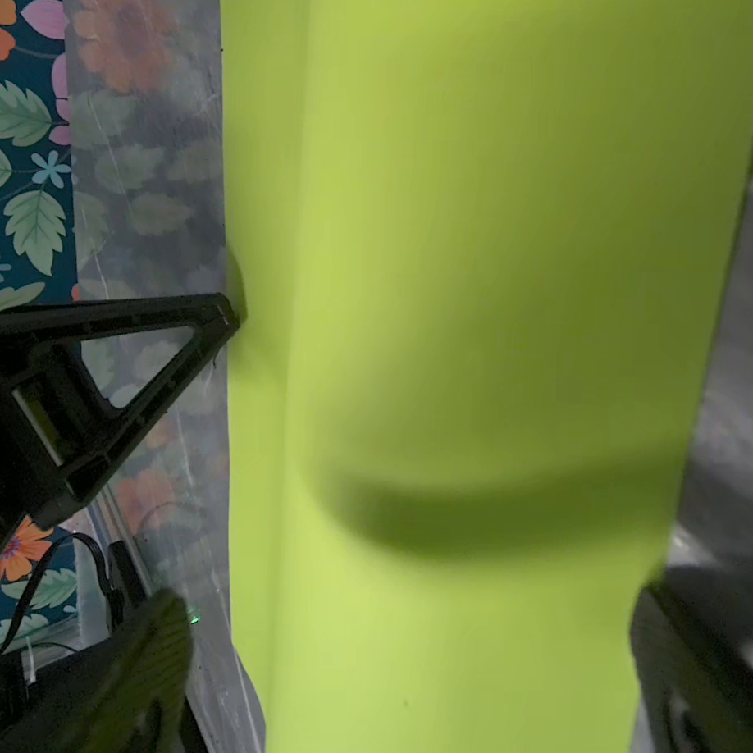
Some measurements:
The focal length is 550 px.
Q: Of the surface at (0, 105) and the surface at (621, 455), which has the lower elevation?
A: The surface at (621, 455).
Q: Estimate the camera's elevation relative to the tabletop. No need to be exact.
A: 3 in.
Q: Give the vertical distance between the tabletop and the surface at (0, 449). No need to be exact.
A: 3 in.
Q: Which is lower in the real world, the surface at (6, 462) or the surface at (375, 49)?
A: The surface at (375, 49).
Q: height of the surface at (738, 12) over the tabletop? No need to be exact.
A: 0 in.
